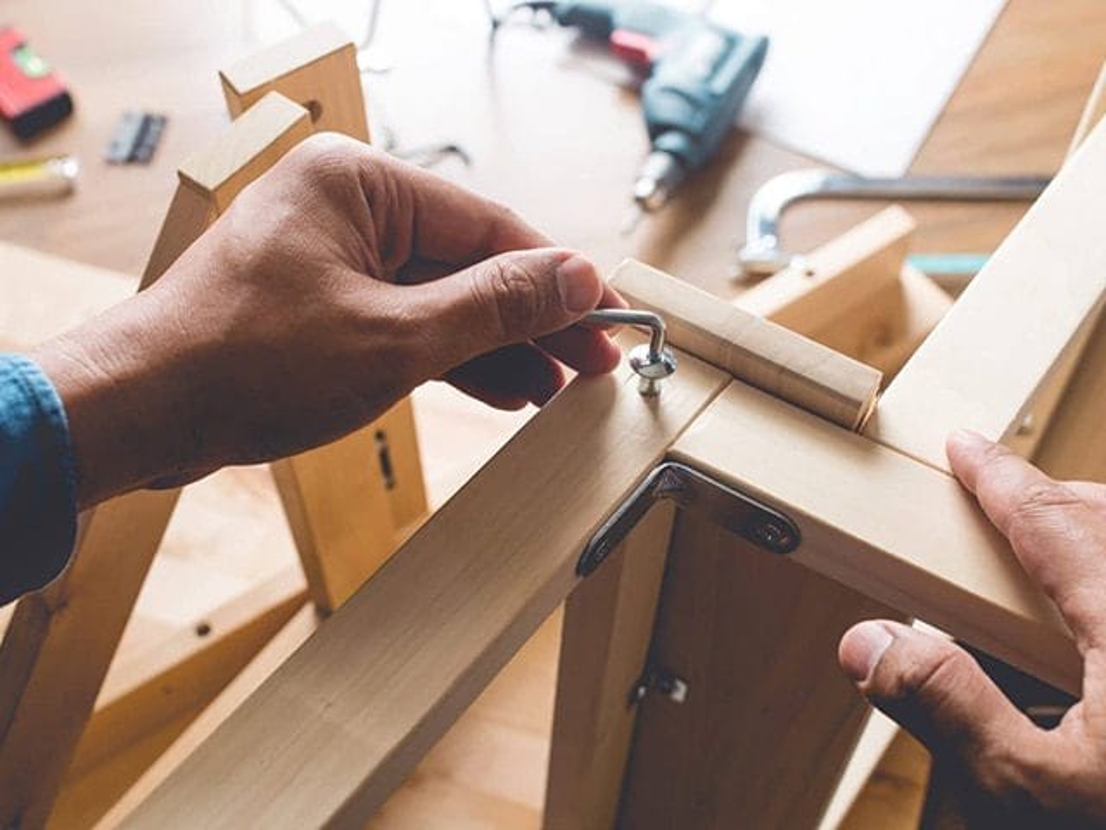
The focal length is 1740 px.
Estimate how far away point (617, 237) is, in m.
1.019
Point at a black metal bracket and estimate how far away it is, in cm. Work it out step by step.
Position in the image: (695, 500)
Opposite edges: (595, 531), (790, 519)
Span in the image = √((790 - 595)² + (531 - 519)²) = 195 px
True span ≈ 6.5 cm
Distance from the camera = focal length × true span / span in the image = 1740 × 6.5 / 195 = 58.0 cm
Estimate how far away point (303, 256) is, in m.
0.604
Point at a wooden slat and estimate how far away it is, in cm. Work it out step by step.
Position in the image: (353, 464)
Opposite edges: (296, 38), (358, 583)
Span in the image = √((358 - 296)² + (583 - 38)²) = 549 px
True span ≈ 26.2 cm
Distance from the camera = focal length × true span / span in the image = 1740 × 26.2 / 549 = 83.0 cm
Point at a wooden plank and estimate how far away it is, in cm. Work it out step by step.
Position in the image: (883, 526)
Opposite edges: (711, 408), (1080, 664)
Span in the image = √((1080 - 711)² + (664 - 408)²) = 449 px
True span ≈ 14.6 cm
Distance from the camera = focal length × true span / span in the image = 1740 × 14.6 / 449 = 56.6 cm
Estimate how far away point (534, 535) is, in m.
0.557
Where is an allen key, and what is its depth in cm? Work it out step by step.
Position in the image: (643, 353)
Opposite edges: (614, 308), (664, 377)
Span in the image = √((664 - 614)² + (377 - 308)²) = 85 px
True span ≈ 2.9 cm
Distance from the camera = focal length × true span / span in the image = 1740 × 2.9 / 85 = 59.4 cm
